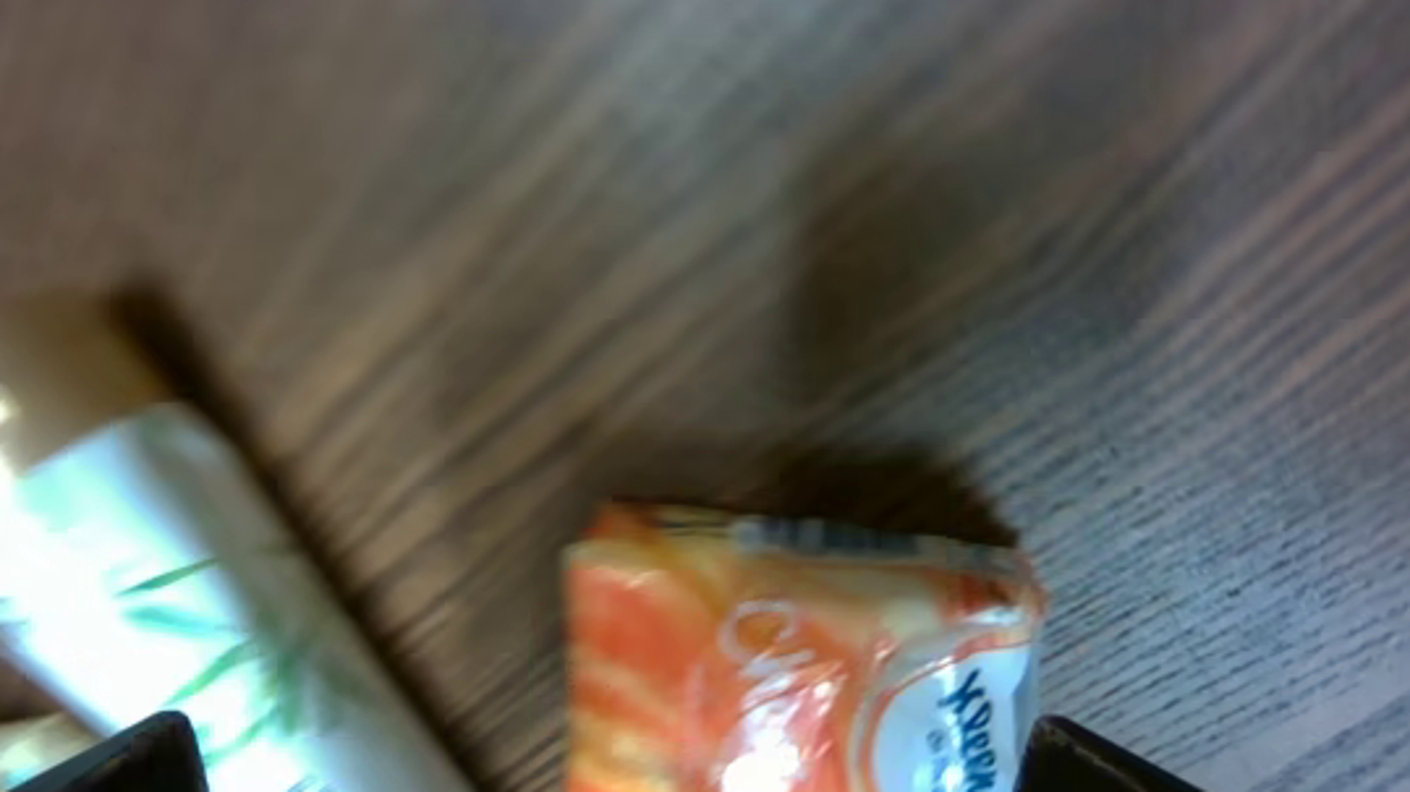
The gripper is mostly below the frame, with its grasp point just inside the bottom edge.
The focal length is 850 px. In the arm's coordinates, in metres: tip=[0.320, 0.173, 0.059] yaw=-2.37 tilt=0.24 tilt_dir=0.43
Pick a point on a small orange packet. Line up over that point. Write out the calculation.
Small orange packet: pixel (796, 691)
Going straight down, the gripper lands at: (665, 583)
Offset right in the picture ~ 0.021 m
Offset up in the picture ~ -0.015 m
Picture right, in the arm's axes = (cos(yaw), sin(yaw)) = (cos(-2.37), sin(-2.37)) = (-0.717, -0.697)
Picture up, in the arm's axes = (-sin(yaw), cos(yaw)) = (0.697, -0.717)
Move = offset right * picture right + offset up * picture up = 0.021 * (-0.717, -0.697) + (-0.015) * (0.697, -0.717) = (-0.026, -0.004) m
Target = tip + move = (0.320, 0.173) + (-0.026, -0.004) = (0.294, 0.169) m
Length of the move = sqrt((-0.026)**2 + (-0.004)**2) = 0.026 m
Lined up to begin with (within 0.02 m)? 0.026 >= 0.02, so no
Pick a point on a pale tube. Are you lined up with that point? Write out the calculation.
Pale tube: pixel (221, 639)
Going straight down, the gripper lands at: (665, 583)
Offset right in the picture ~ -0.076 m
Offset up in the picture ~ -0.015 m
Picture right, in the arm's axes = (cos(yaw), sin(yaw)) = (cos(-2.37), sin(-2.37)) = (-0.717, -0.697)
Picture up, in the arm's axes = (-sin(yaw), cos(yaw)) = (0.697, -0.717)
Move = offset right * picture right + offset up * picture up = -0.076 * (-0.717, -0.697) + (-0.015) * (0.697, -0.717) = (0.044, 0.064) m
Target = tip + move = (0.320, 0.173) + (0.044, 0.064) = (0.364, 0.237) m
Length of the move = sqrt(0.044**2 + 0.064**2) = 0.078 m
Lined up (within 0.02 m)? 0.078 >= 0.02, so no
